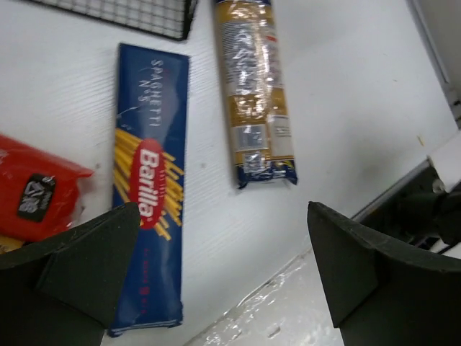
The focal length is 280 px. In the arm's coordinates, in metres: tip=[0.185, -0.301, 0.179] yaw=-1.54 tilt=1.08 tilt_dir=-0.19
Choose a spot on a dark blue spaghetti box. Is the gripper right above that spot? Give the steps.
Dark blue spaghetti box: pixel (150, 187)
Where the gripper would land: (176, 213)
Gap right in the image ≈ -0.024 m
Gap up in the image ≈ 0.023 m
Image right, in the arm's axes = (cos(yaw), sin(yaw)) = (cos(-1.54), sin(-1.54)) = (0.031, -1.000)
Image up, in the arm's axes = (-sin(yaw), cos(yaw)) = (1.000, 0.031)
Move = gap right × image right + gap up × image up = -0.024 × (0.031, -1.000) + 0.023 × (1.000, 0.031) = (0.022, 0.025) m
Target = tip + move = (0.185, -0.301) + (0.022, 0.025) = (0.207, -0.276) m
Distance to move = √(0.022² + 0.025²) = 0.033 m
Lined up (within 0.02 m)? 0.033 ≥ 0.02, so no
